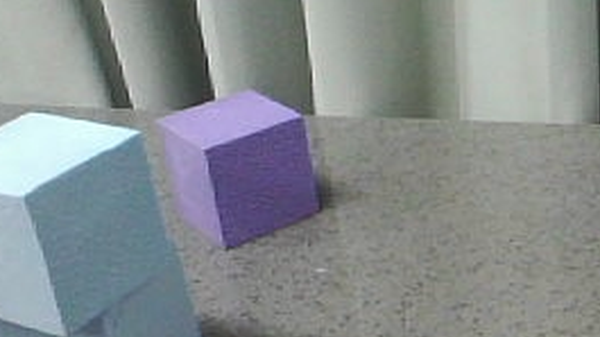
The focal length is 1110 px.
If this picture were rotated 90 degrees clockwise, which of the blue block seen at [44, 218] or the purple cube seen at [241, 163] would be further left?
the blue block
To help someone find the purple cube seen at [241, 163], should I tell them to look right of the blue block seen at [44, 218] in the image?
yes
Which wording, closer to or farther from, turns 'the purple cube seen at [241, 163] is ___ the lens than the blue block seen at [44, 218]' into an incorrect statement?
closer to
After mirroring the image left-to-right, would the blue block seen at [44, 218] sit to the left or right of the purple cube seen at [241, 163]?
right
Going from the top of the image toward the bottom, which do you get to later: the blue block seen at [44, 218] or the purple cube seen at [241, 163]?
the blue block
